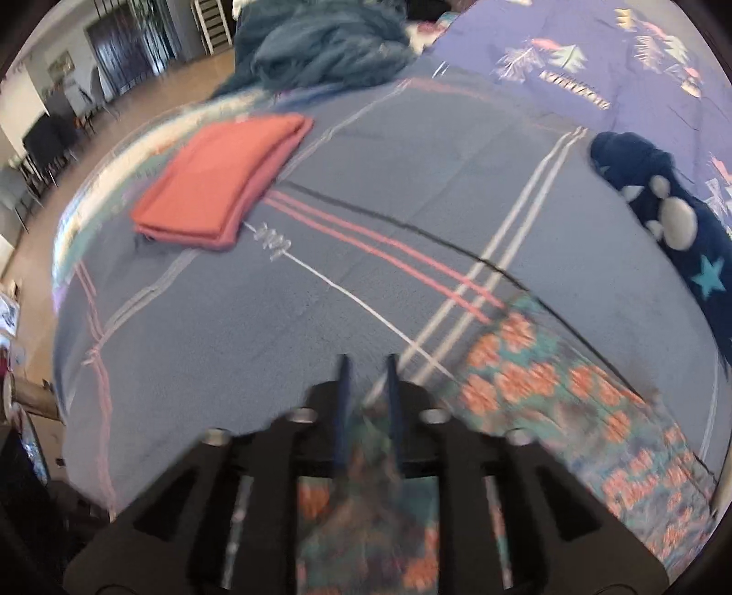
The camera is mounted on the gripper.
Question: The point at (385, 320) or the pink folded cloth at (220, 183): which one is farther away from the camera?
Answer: the pink folded cloth at (220, 183)

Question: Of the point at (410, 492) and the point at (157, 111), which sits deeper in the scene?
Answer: the point at (157, 111)

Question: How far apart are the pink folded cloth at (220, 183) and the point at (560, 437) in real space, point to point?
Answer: 42.0 centimetres

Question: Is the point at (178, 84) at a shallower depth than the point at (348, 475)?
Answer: nope

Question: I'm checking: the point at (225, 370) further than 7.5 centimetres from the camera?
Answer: yep

